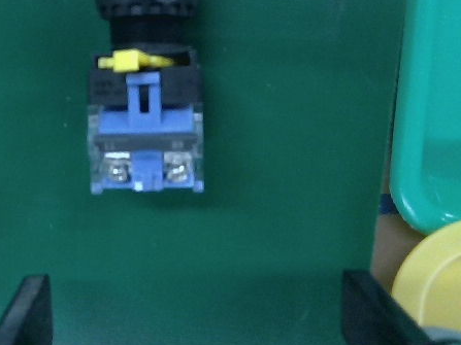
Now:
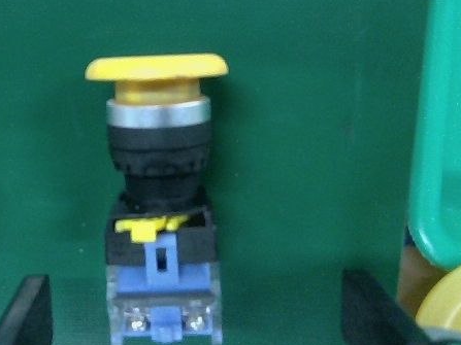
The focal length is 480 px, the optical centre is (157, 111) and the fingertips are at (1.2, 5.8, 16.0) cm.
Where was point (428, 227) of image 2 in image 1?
[409, 190]
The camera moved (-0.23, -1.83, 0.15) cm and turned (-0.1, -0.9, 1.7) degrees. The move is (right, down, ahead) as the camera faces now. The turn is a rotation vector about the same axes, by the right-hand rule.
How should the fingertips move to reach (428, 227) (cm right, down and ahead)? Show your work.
Same point in image 1: (409, 190)
Lens distortion: small
Corrected for the turn = (409, 190) rotated by (0.1, 0.9, -1.7) degrees = (421, 182)
Shift in y = 182 - 227 = -45 px
Pixels from centre = 182 - 111 = 71 px
Depth = (focal length * move down - pixels from centre * move ahead) / shift = (480 * (-1.83) - 71 * 0.15) / (-45) = (-878.4 - 10.65) / (-45) = -889.05 / (-45) = 19.8 cm
Right of the camera = (x - centre x) * depth / focal length = (428 - 157) * 19.8 / 480 = 11.2 cm
Down from the camera = (y - centre y) * depth / focal length = (227 - 111) * 19.8 / 480 = 4.8 cm
From the fingertips = (right, down, depth) - fingertips = (11.2, 4.8, 19.8) - (1.2, 5.8, 16.0) = (10.0, -1.0, 3.8) cm
Would closing now pinch that exact spot? no
